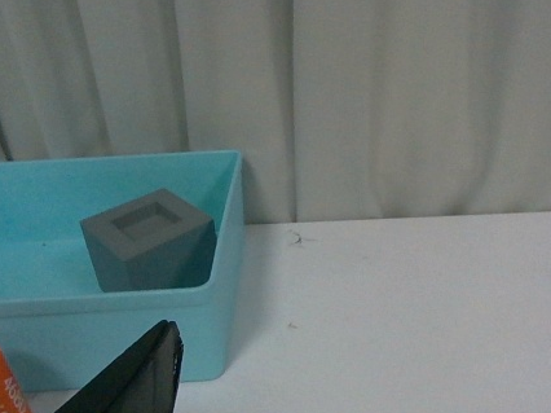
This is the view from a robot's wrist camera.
Camera distance of the square-recess cube @ (x=149, y=242)?
443 mm
Estimate how far the square-recess cube @ (x=149, y=242) sits to the left or right of the gripper tips.
Left by 160 mm
